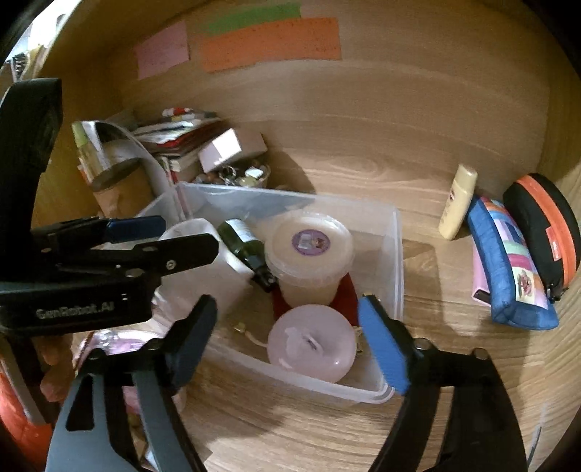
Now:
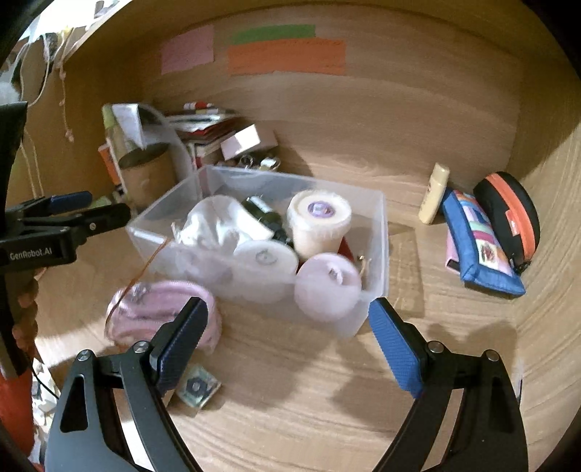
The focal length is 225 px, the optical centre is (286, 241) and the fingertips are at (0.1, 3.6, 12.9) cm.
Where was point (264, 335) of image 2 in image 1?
[240, 402]
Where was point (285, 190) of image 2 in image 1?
[274, 207]
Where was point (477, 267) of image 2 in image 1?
[513, 306]
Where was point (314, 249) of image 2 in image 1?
[300, 298]
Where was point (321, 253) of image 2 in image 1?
[307, 305]
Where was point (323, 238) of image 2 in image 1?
[311, 286]
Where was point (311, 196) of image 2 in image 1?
[297, 223]
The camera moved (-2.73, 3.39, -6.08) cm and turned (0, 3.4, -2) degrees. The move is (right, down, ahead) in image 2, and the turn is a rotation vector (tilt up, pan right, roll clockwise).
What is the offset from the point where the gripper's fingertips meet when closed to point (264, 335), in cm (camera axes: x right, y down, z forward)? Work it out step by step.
Same point in image 1: (240, 402)
Lens distortion: too large to triangulate
Estimated depth ≈ 19.7 cm
Right of the camera ≈ -2.1 cm
Down from the camera ≈ 8.8 cm
Offset = (right, down, depth) - fingertips = (-2.1, 8.8, 19.7) - (0.1, 3.6, 12.9) = (-2.2, 5.2, 6.8) cm
Would the fingertips close on that exact spot? no
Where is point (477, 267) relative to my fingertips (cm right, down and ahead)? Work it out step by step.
Same point in image 1: (513, 306)
Lens distortion: too large to triangulate
Estimated depth ≈ 18.2 cm
Right of the camera ≈ 21.3 cm
Down from the camera ≈ 2.9 cm
Offset = (right, down, depth) - fingertips = (21.3, 2.9, 18.2) - (0.1, 3.6, 12.9) = (21.2, -0.7, 5.3) cm
Would the fingertips close on that exact spot? no
